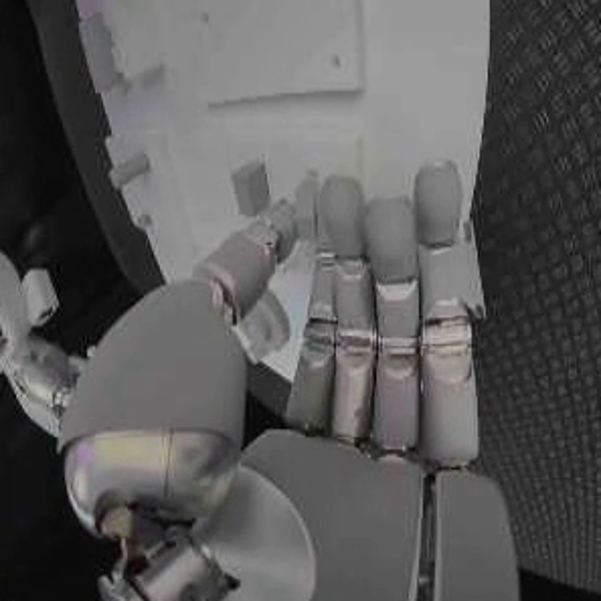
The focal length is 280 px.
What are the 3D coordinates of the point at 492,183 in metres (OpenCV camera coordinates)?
(0.081, -0.037, 0.094)

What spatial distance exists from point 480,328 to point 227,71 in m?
0.18

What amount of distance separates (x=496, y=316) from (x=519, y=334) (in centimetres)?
1.6

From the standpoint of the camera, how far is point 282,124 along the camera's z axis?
0.13 m

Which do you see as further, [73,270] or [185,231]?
[73,270]

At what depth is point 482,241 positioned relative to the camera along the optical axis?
10.9 cm

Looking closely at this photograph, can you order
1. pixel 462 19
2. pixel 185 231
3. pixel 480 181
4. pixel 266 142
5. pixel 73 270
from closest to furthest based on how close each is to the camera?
pixel 462 19 < pixel 480 181 < pixel 266 142 < pixel 185 231 < pixel 73 270

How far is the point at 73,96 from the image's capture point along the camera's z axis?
0.959 ft

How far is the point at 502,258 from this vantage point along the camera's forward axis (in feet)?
0.35

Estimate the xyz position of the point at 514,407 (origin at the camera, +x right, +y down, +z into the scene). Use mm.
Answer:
(133, 55, 136)

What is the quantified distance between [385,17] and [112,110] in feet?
0.99

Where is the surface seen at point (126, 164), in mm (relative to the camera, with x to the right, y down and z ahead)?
(-153, -95, 197)

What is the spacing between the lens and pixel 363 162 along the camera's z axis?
0.12m

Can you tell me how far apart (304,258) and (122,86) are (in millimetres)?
227

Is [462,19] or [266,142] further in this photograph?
[266,142]

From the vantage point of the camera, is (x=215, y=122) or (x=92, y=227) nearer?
(x=215, y=122)

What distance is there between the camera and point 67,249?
91.7 centimetres

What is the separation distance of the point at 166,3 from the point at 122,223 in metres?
0.39

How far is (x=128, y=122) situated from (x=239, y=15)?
19.3 centimetres

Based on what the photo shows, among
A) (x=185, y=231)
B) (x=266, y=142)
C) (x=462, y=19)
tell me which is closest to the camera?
(x=462, y=19)

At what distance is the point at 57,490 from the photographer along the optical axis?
0.51 meters

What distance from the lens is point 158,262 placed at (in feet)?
1.22

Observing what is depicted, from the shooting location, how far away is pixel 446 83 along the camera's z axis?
0.08 m
